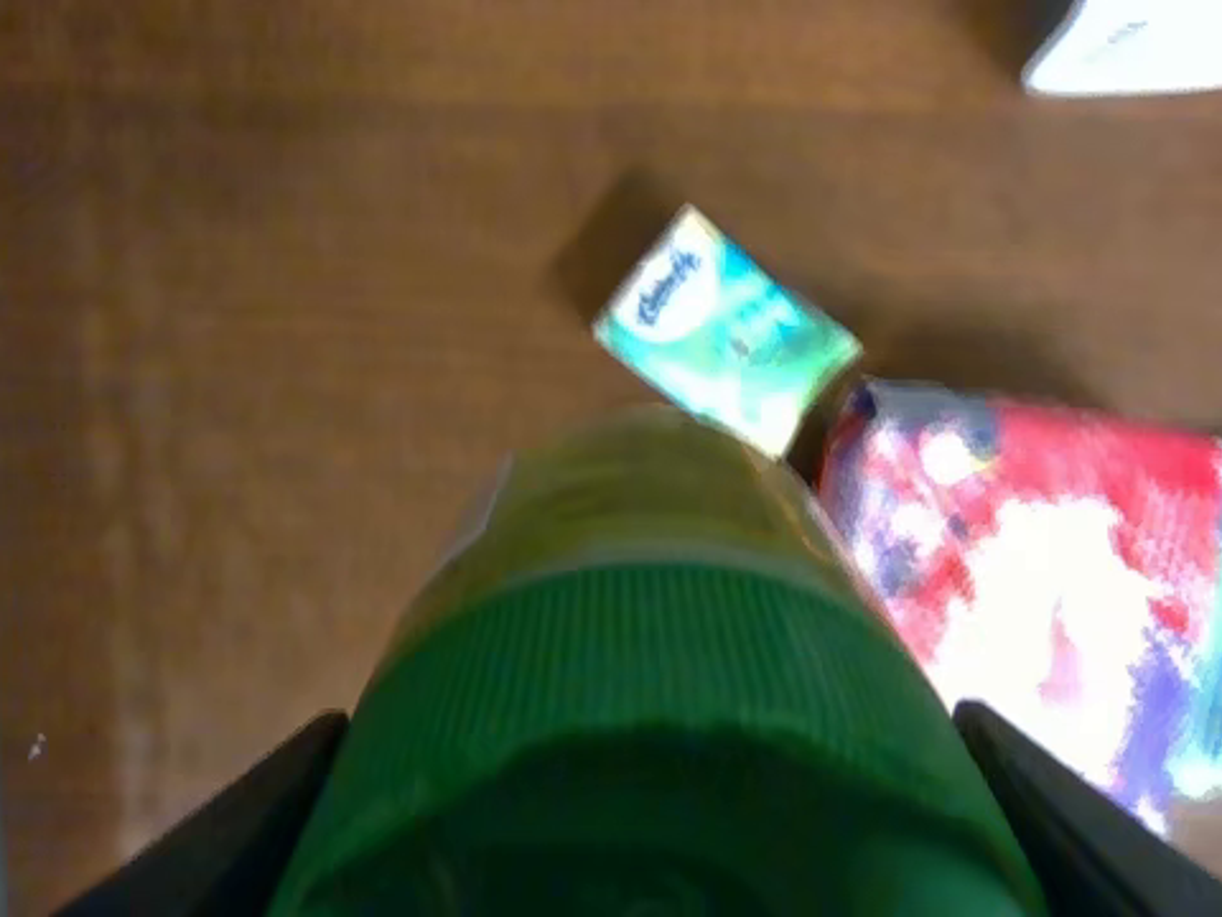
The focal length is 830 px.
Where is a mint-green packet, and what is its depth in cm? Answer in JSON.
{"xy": [714, 332], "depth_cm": 26.8}
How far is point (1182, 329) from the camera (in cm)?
30.8
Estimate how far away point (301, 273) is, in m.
0.29
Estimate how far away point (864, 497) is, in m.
0.25
